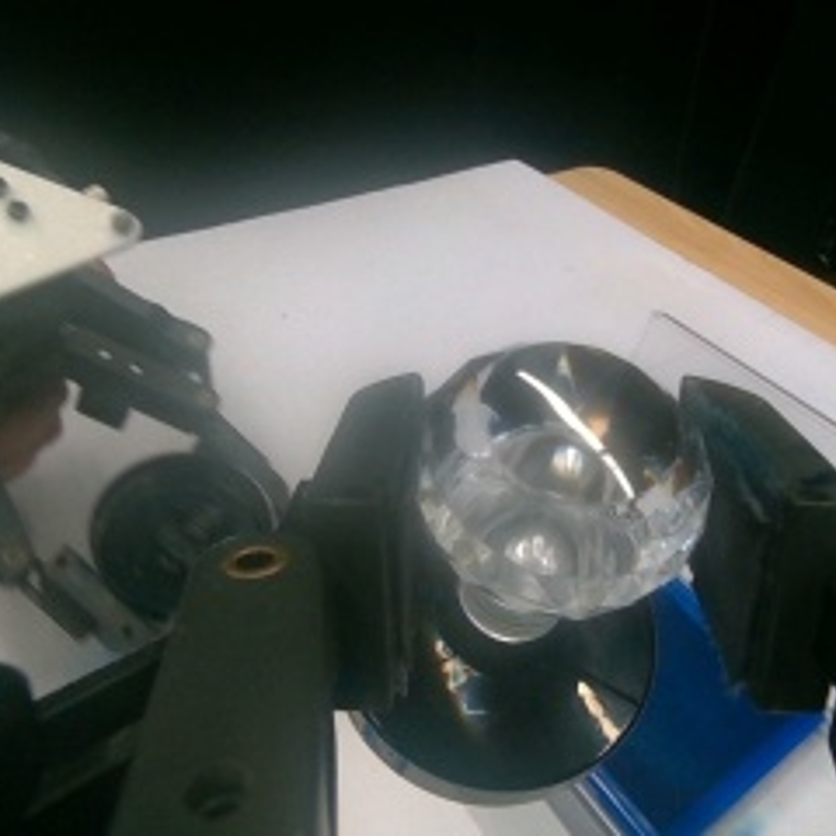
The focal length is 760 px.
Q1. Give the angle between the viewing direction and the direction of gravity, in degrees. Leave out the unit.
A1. 50

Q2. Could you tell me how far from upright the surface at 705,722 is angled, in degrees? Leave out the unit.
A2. 89

